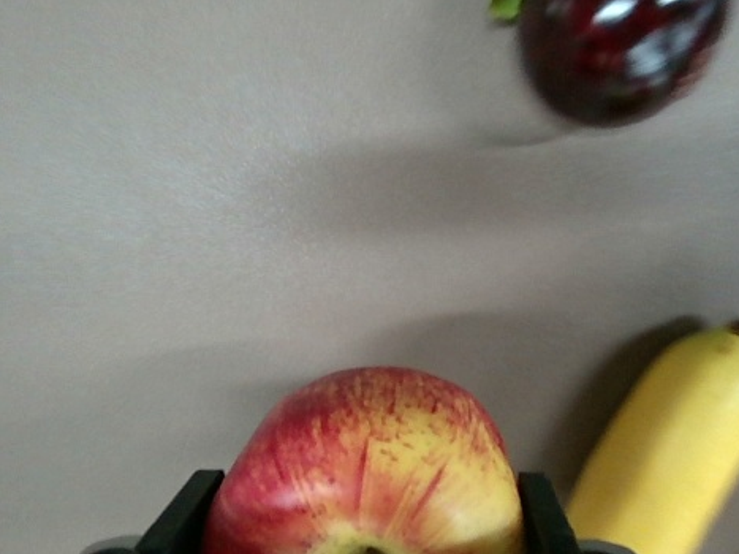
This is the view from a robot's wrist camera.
For the spot at 670,401 versus the apple at pixel 366,515, the deeper object is the spot at 670,401.
From the viewpoint of this photo, the spot at 458,462 is 12.4 cm away.
From the viewpoint of this photo, the spot at 334,326 is 22.5 cm away.
The camera is separated from the spot at 454,499 by 12.1 cm.
